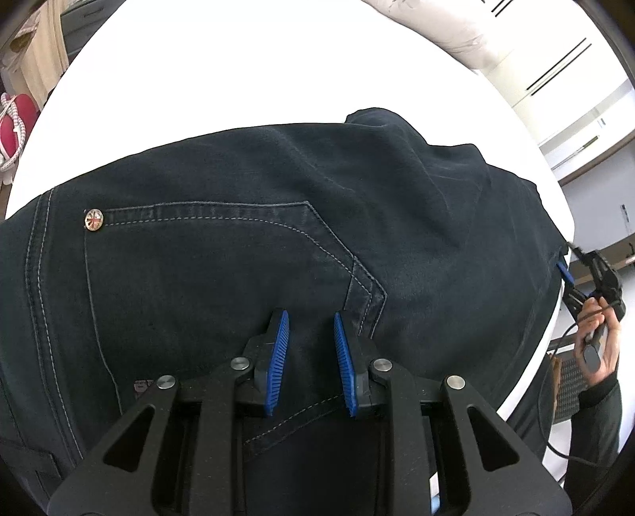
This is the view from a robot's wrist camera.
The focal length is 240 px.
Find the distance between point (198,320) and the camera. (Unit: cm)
9.7 centimeters.
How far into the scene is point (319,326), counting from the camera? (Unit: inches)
4.7 inches.
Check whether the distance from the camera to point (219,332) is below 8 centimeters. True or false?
False.
